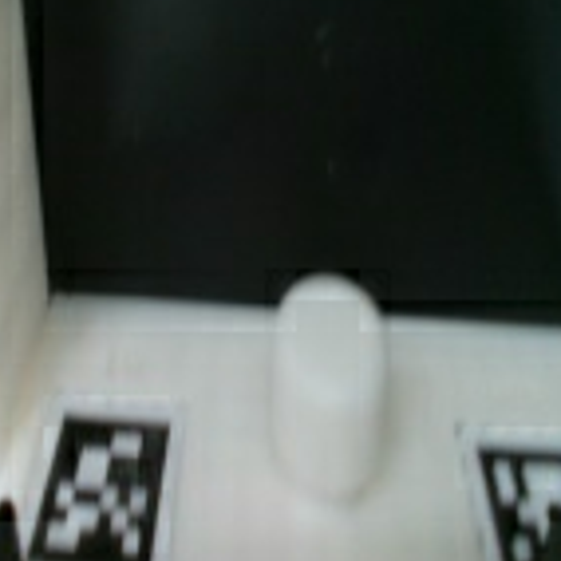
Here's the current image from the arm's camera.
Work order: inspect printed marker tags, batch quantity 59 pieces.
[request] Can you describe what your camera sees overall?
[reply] The view is blurry, with a large black area across the top and a pale surface below it. A smooth white rounded object sits near the middle of the pale surface, and black-and-white patterned markers are on either side of it.
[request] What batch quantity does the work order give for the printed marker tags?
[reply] 59 pieces
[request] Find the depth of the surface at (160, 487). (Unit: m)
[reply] About 0.112m
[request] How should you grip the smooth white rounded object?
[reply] Close your gripper gently around its sides and keep it centred, since its smooth, curved surface could slip.
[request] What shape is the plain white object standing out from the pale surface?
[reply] It looks like a short cylinder with a rounded end.
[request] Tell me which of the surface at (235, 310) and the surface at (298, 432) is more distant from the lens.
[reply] The surface at (235, 310)
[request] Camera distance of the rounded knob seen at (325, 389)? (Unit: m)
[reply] About 0.102m
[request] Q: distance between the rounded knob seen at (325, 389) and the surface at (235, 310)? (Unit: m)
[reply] About 0.034m
